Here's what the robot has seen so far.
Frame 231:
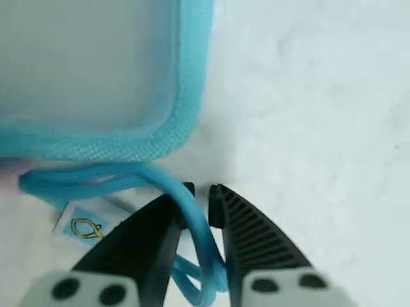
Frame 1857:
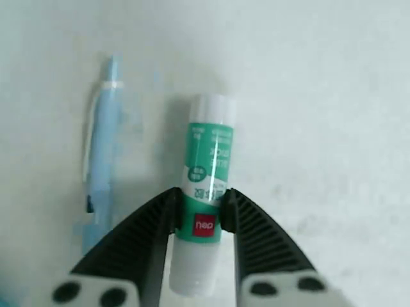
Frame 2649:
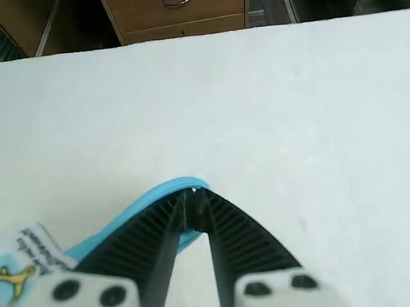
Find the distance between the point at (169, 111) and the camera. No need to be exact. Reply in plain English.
The point at (169, 111) is at a depth of 12 inches.
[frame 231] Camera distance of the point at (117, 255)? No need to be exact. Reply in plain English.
Seen from the camera, the point at (117, 255) lies at a depth of 4 inches.
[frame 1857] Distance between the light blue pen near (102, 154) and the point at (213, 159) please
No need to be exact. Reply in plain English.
Going straight from the light blue pen near (102, 154) to the point at (213, 159) covers 3 inches.
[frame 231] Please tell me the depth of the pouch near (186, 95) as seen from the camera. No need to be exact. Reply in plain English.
The pouch near (186, 95) is at a depth of 5 inches.
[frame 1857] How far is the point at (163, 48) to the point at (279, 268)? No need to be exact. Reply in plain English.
The straight-line distance between the point at (163, 48) and the point at (279, 268) is 5 inches.
